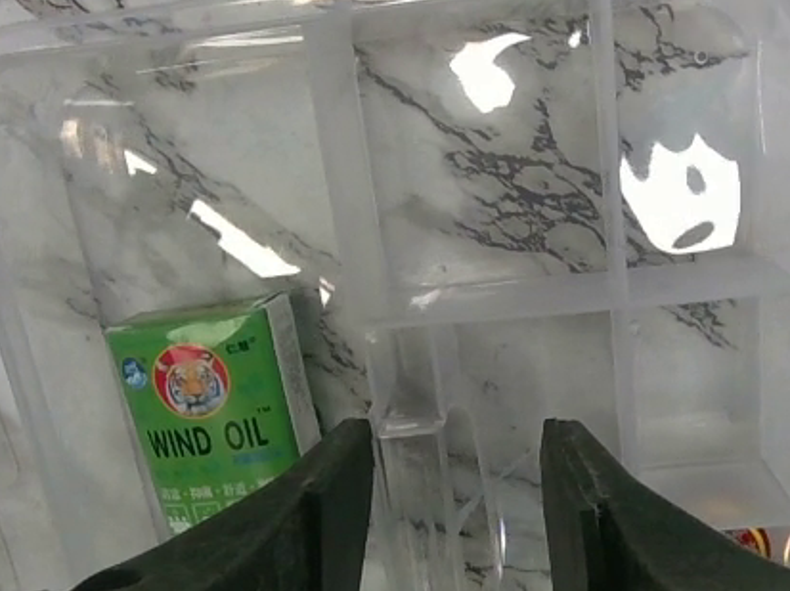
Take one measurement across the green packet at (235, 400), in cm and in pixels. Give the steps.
Real size ≈ 3.4 cm
Opposite edges: (135, 431), (304, 380)
Apparent size = √((304 − 135)² + (431 − 380)²) = 177 px
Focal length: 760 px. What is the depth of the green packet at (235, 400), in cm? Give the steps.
Distance from the camera = focal length × real size ÷ apparent size = 760 × 3.4 ÷ 177 = 14.6 cm
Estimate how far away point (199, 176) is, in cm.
15.7
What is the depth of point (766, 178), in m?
0.151
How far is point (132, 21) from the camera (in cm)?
15.0
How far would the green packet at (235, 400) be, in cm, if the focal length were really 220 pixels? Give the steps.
Distance from the camera = focal length × real size ÷ apparent size = 220 × 3.4 ÷ 177 = 4.2 cm
